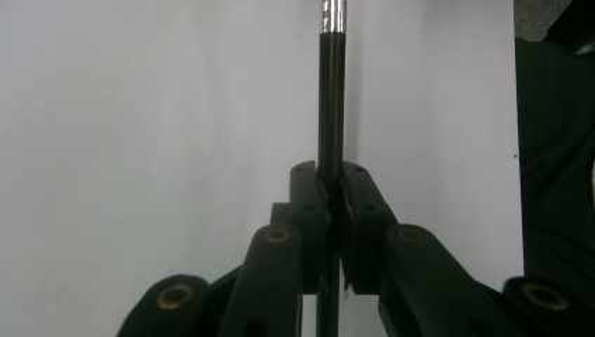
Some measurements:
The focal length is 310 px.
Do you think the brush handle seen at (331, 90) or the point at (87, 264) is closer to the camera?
brush handle seen at (331, 90)
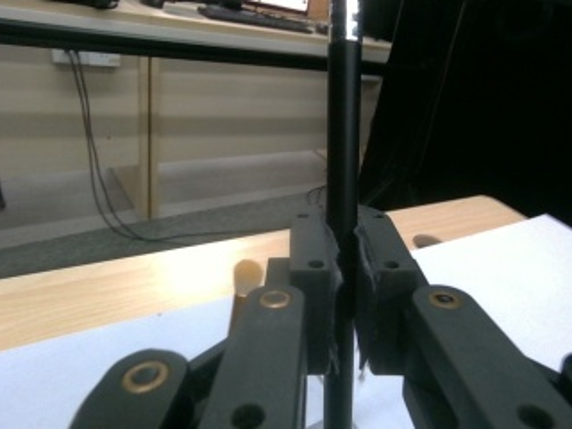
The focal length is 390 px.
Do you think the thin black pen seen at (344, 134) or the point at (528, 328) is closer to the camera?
thin black pen seen at (344, 134)
